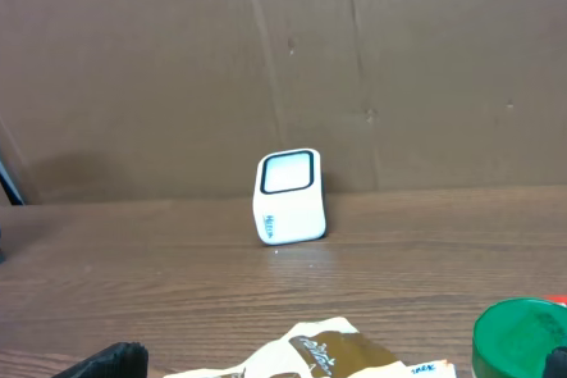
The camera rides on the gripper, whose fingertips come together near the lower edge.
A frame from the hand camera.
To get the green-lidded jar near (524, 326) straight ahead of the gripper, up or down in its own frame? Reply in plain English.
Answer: It's down in the gripper's frame.
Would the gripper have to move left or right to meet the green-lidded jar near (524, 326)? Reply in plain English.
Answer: The answer is right.
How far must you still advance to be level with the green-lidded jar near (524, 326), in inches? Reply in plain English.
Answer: The green-lidded jar near (524, 326) is 4.3 in ahead.
